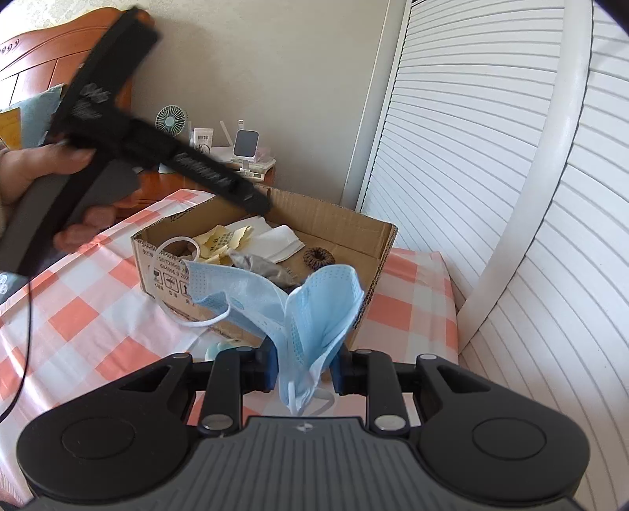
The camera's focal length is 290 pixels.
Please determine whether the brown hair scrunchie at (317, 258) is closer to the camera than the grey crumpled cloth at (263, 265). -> No
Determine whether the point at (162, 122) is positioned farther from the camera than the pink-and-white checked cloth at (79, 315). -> Yes
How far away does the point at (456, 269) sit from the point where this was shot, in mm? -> Estimated at 477 millimeters.
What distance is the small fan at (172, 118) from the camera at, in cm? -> The small fan at (172, 118) sits about 72.7 centimeters away.
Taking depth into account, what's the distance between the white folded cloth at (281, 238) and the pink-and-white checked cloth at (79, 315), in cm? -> Looks like 29.6 centimeters.
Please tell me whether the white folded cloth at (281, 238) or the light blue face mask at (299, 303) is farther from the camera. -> The white folded cloth sits farther back.
